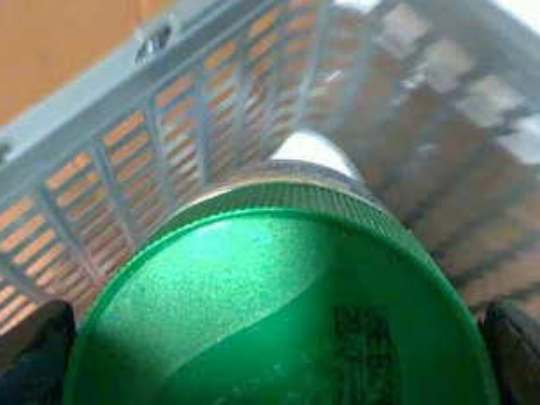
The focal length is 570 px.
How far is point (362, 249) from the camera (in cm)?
8.2
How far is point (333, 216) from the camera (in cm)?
8.2
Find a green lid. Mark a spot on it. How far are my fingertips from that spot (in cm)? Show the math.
Where the fingertips would meet: at (258, 333), depth ~ 9.5 cm
Green lid: at (281, 332), depth ~ 8.4 cm
Forward = object depth - fingertip depth = 8.4 - 9.5 = -1.1 cm
Right of the fingertips ~ 0.4 cm
Down from the fingertips ~ -0.4 cm
Total distance = sqrt(forward**2 + right**2 + down**2) = sqrt((-1.1)**2 + 0.4**2 + (-0.4)**2) = 1.2 cm
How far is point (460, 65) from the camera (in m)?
0.354
